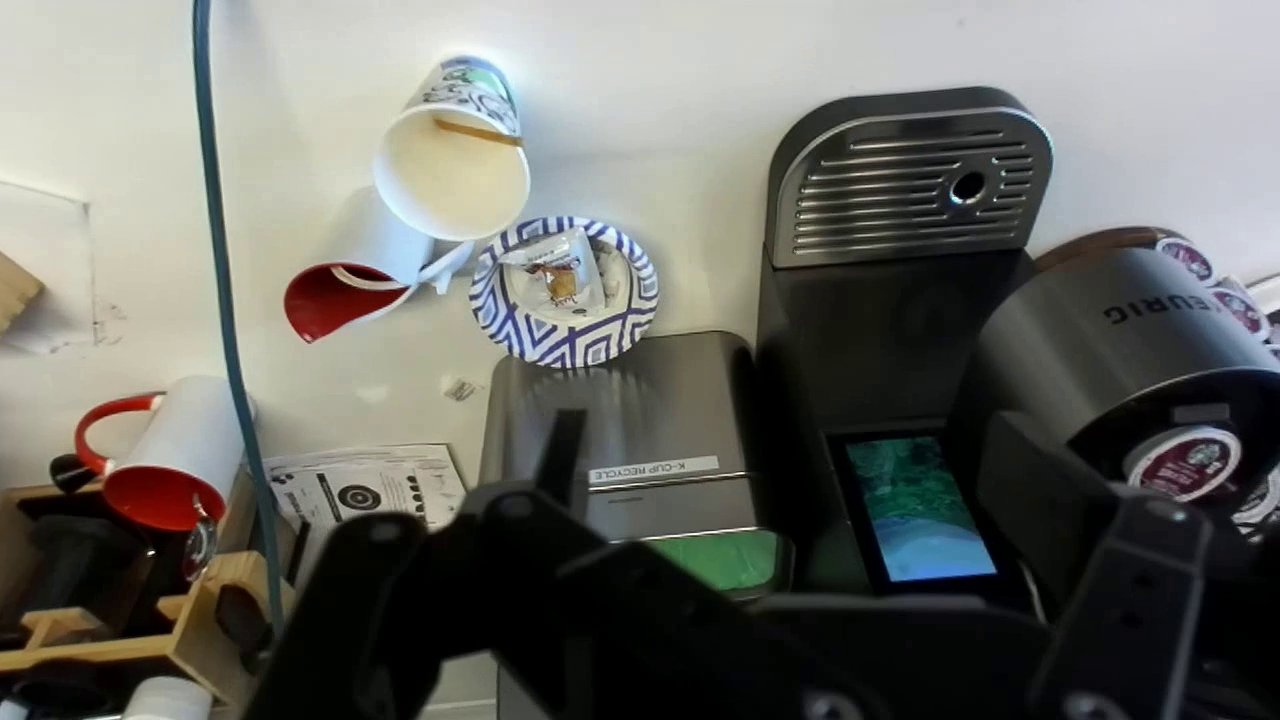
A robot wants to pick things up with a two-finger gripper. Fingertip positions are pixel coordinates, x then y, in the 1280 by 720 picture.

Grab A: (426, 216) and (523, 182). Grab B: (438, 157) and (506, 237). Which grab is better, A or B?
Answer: B

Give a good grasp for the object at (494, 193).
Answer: [[374, 107], [533, 111]]

